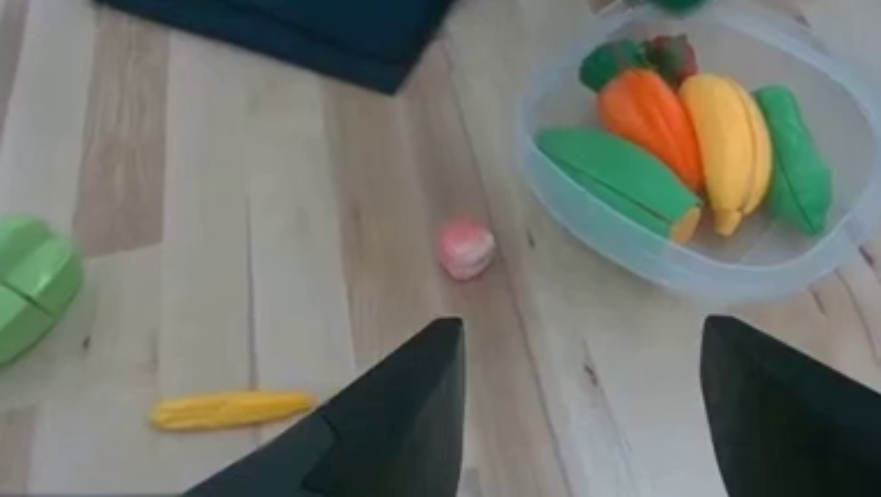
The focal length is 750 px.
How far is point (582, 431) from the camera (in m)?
0.322
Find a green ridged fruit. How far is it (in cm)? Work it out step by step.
Location: (616, 170)
Opposite edges: (554, 128), (696, 225)
Span in pixels = sqrt((696 - 554)^2 + (225 - 128)^2) = 172 px
Real span ≈ 8.2 cm
Depth = focal length * real span / span in pixels = 750 * 8.2 / 172 = 35.8 cm
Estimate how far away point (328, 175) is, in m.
0.401
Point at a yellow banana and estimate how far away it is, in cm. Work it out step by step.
Location: (712, 97)
Opposite edges: (701, 157), (767, 139)
Span in pixels = sqrt((767 - 701)^2 + (157 - 139)^2) = 68 px
Real span ≈ 3.4 cm
Depth = focal length * real span / span in pixels = 750 * 3.4 / 68 = 37.5 cm
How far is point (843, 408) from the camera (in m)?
0.075
